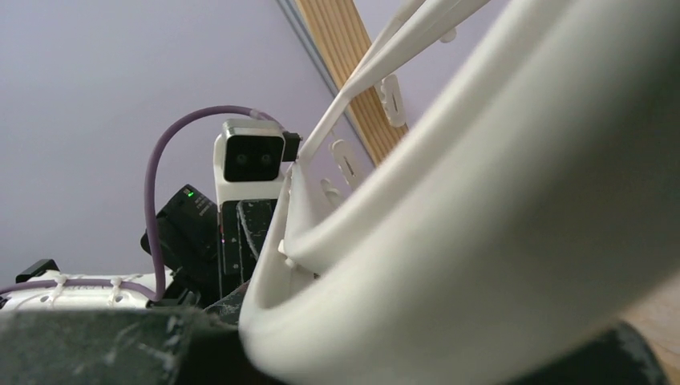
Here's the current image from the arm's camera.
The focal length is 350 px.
1. depth of the spot at (174, 144) relative to the spot at (74, 333), how much more
(in centimetres) Leave out the unit.
75.0
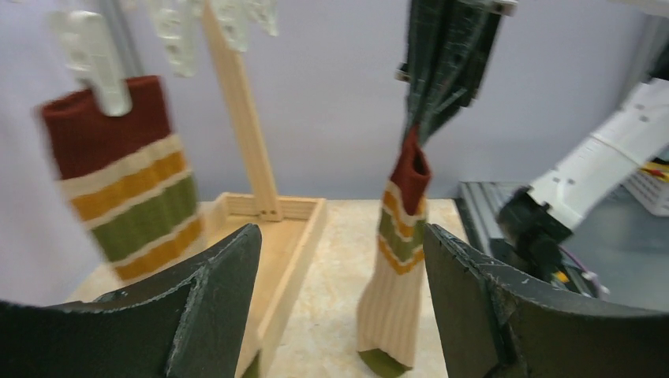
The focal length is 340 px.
2. depth of the spot at (239, 203) relative to the spot at (392, 204), how much more
(in centimetres) Leave out the unit.
45.1
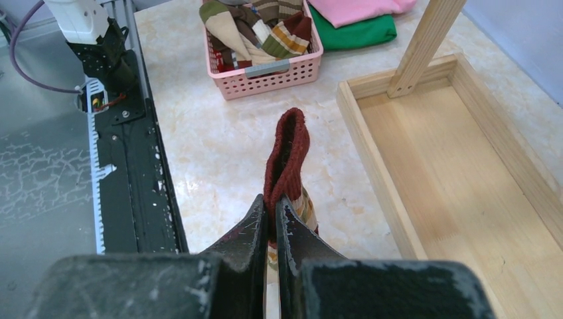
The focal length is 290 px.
3. depth of the spot at (488, 58) relative to the spot at (311, 173), how much more
(in centimetres) Leave out the unit.
7.7
